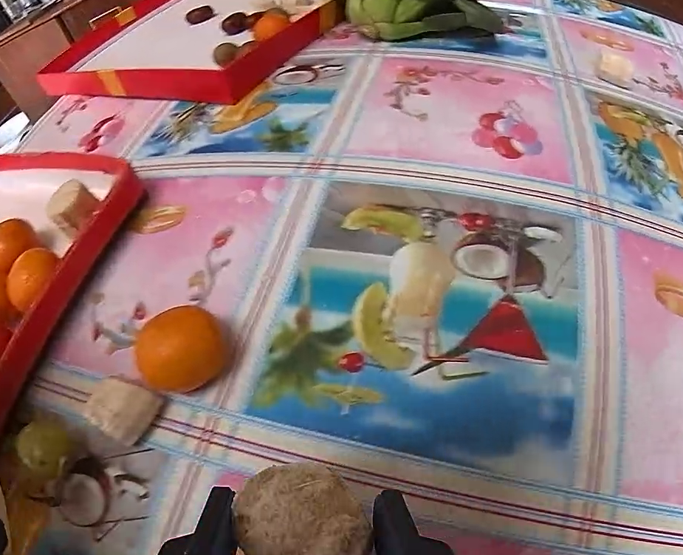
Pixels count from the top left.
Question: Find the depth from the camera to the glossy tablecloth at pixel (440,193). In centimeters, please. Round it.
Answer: 22

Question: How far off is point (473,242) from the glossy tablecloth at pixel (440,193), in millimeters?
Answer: 34

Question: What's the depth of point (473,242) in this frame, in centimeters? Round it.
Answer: 20

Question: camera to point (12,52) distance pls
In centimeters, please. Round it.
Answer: 109

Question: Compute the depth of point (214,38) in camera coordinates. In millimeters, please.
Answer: 375

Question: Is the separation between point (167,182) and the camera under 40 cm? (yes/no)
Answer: yes

